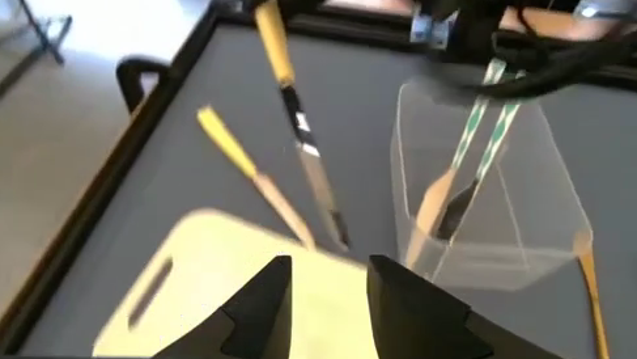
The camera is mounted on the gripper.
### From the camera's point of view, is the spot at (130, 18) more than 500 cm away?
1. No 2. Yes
1

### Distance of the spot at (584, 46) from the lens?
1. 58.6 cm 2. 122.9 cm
1

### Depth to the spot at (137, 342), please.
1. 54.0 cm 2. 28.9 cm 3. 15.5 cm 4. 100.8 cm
2

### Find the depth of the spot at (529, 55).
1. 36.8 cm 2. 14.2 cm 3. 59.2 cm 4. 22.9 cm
3

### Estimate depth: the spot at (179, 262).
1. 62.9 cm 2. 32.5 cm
2

